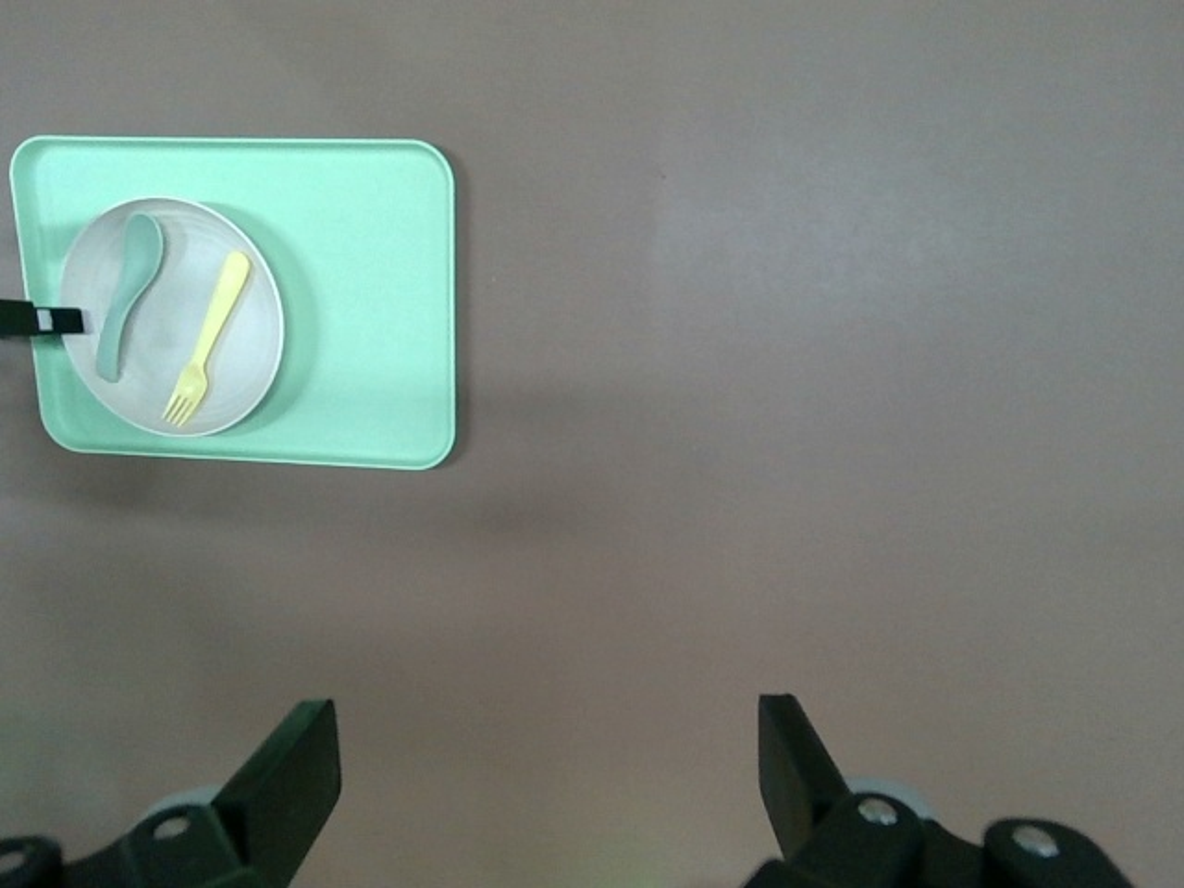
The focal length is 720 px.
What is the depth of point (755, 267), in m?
0.560
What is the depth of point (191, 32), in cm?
56.8
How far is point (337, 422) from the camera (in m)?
0.616
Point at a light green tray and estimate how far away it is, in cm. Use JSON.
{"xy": [346, 217], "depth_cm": 58.3}
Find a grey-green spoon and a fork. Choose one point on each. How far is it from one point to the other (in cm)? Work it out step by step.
Grey-green spoon: at (141, 232), depth ≈ 59.1 cm
Fork: at (187, 398), depth ≈ 61.7 cm
Gap across the image ≈ 13.9 cm
Depth gap = 61.7 - 59.1 = 2.6 cm
Distance = √(gap across the image² + depth gap²) = √(13.9² + 2.6²) = 14.1 cm
